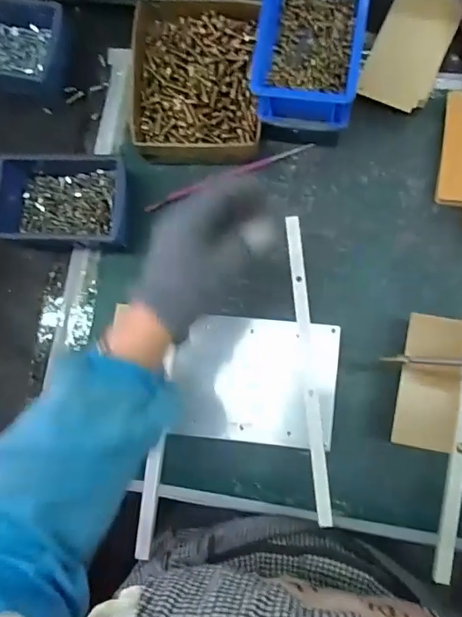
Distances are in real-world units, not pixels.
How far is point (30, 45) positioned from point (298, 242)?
16.78 inches

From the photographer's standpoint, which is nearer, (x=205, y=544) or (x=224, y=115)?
(x=205, y=544)

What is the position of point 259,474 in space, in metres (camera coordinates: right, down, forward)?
(0.030, 0.173, 0.496)

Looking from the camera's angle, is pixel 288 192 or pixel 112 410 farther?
pixel 288 192

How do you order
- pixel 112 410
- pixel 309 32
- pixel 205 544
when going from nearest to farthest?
pixel 112 410, pixel 205 544, pixel 309 32

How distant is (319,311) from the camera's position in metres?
0.522

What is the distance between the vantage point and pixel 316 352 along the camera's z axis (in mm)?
457

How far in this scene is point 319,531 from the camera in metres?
0.420

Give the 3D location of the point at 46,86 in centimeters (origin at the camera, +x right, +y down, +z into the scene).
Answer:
(-21.5, -26.0, 58.9)

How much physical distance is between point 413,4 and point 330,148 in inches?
7.28

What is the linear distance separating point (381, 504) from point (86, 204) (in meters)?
0.453

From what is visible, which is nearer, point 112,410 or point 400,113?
point 112,410

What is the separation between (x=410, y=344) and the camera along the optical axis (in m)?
0.451

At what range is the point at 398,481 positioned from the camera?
1.533ft

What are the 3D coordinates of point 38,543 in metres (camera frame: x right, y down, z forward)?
(-0.118, 0.145, 0.300)

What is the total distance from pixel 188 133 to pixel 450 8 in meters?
0.323

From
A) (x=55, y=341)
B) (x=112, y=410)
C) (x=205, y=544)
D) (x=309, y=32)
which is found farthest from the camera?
(x=55, y=341)

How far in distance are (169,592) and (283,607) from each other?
62mm

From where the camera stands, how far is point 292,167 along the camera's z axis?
0.548 metres

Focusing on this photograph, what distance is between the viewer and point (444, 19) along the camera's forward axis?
53.4cm

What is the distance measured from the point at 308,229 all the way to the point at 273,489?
280 millimetres

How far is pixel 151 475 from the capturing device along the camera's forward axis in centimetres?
45.4

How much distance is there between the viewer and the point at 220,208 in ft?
1.225
